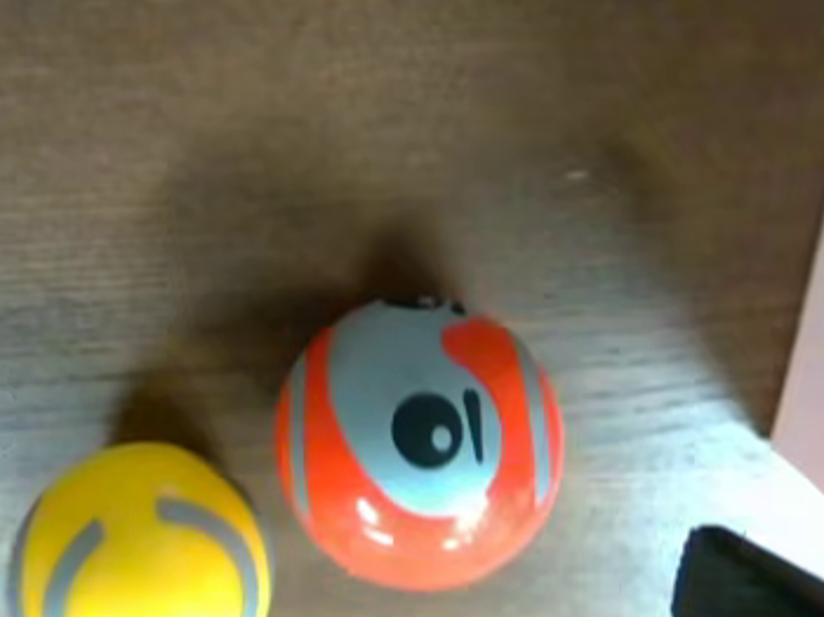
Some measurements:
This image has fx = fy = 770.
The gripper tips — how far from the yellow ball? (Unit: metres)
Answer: ~0.073 meters
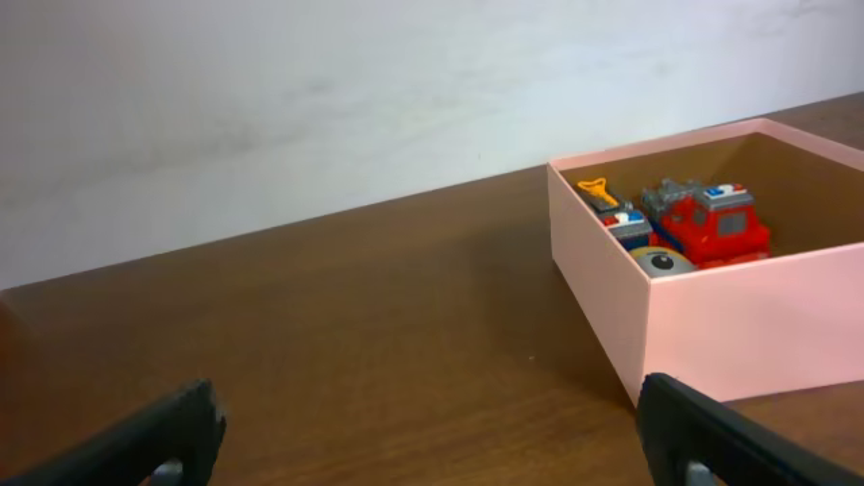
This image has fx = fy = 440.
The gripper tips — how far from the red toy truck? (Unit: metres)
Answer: ~0.311 meters
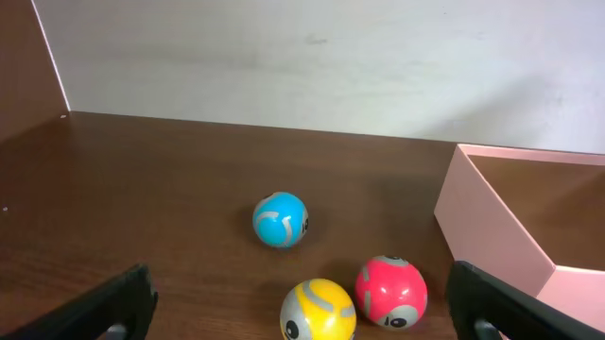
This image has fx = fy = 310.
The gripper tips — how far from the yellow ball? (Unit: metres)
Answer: ~0.143 meters
